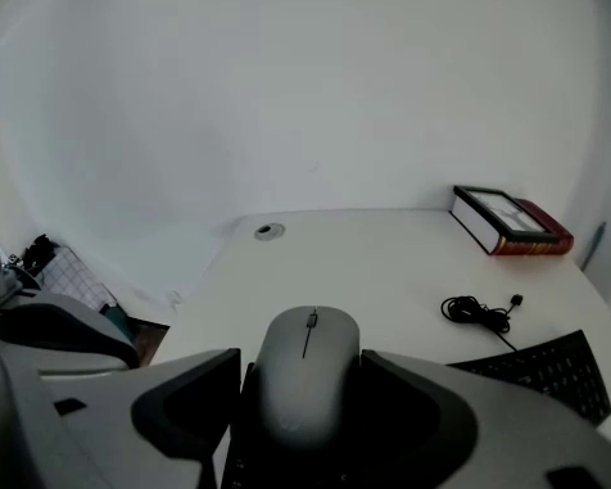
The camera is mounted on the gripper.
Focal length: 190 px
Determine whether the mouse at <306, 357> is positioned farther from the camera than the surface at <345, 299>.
no
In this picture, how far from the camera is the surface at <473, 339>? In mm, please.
166 mm
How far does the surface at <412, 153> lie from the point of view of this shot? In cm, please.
35.6 cm
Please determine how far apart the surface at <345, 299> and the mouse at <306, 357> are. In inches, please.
6.6 in
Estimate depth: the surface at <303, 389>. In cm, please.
7.0 cm
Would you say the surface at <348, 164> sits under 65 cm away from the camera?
yes
